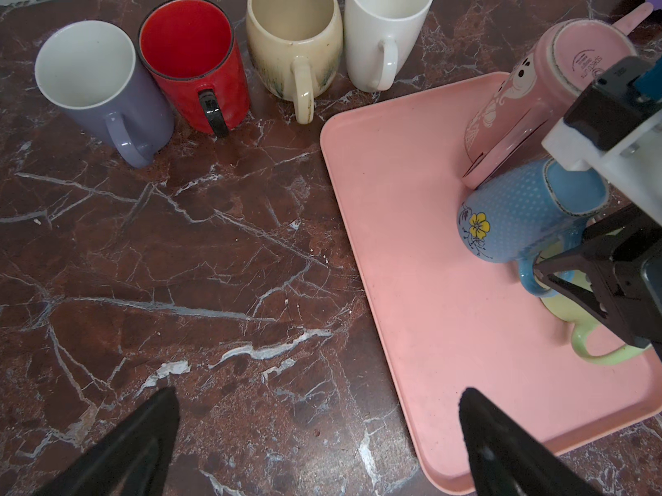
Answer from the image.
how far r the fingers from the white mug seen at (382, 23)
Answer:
about 29.0 centimeters
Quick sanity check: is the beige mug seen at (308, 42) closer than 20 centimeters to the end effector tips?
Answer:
no
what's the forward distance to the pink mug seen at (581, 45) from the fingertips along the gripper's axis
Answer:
about 21.2 centimeters
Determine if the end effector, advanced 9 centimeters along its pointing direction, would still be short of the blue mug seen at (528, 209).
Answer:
yes
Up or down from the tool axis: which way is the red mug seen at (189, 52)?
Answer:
up
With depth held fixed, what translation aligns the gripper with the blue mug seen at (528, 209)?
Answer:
17.5 centimeters to the right, 1.0 centimeters up
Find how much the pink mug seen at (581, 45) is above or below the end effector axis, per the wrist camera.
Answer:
12.4 centimeters up
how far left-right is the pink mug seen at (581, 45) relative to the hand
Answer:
21.8 centimeters to the right
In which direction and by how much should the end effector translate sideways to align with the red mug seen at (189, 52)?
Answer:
13.9 centimeters to the left
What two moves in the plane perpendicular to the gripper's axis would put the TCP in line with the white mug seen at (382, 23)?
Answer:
5.8 centimeters to the right, 14.4 centimeters up
